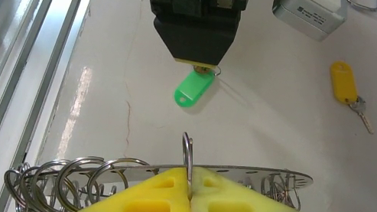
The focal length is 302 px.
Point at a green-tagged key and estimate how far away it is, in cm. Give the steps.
Location: (193, 88)
Opposite edges: (185, 79), (203, 94)
Size in pixels = √((203 - 185)² + (94 - 79)²) = 23 px
Physical size ≈ 2.2 cm
Distance from the camera = focal length · physical size / size in pixels = 302 · 2.2 / 23 = 28.9 cm
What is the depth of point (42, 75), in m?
0.28
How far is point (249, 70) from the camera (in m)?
0.30
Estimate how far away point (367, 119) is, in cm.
29.1
